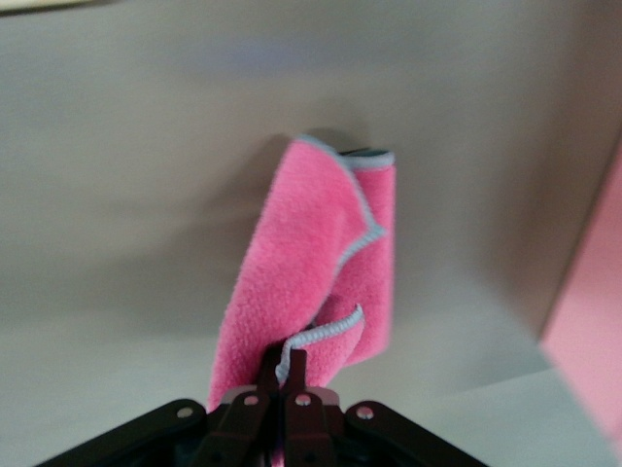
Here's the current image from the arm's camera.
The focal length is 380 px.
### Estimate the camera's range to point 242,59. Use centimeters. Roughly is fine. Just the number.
16

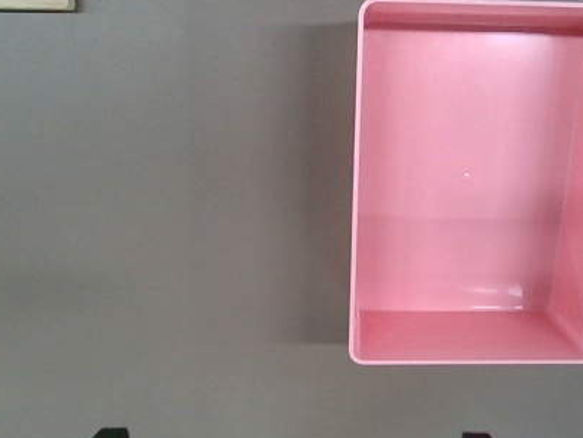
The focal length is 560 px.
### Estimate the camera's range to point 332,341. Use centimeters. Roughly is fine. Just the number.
62

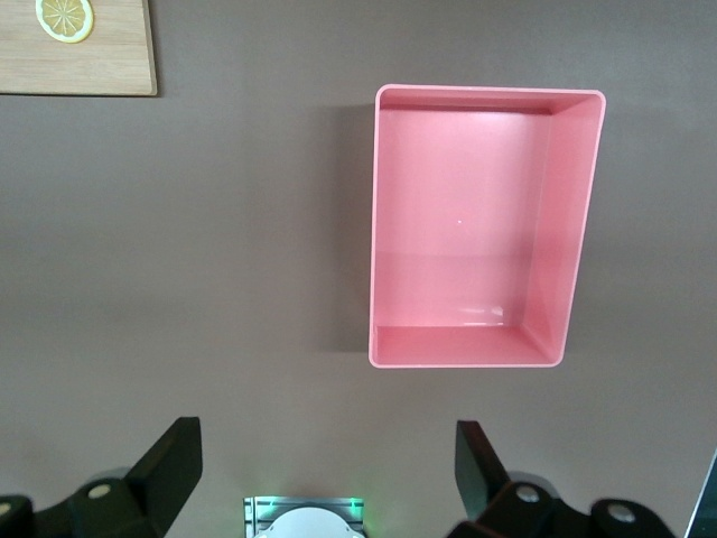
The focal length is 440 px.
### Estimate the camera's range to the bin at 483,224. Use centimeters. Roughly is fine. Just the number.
58

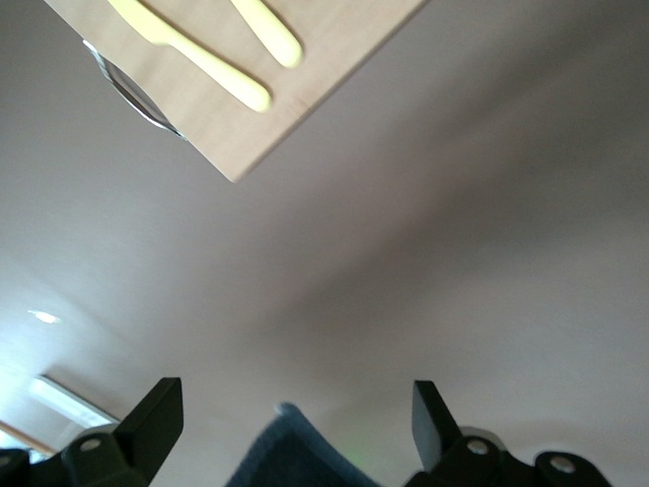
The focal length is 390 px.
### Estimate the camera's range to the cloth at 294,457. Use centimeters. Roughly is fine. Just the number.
15

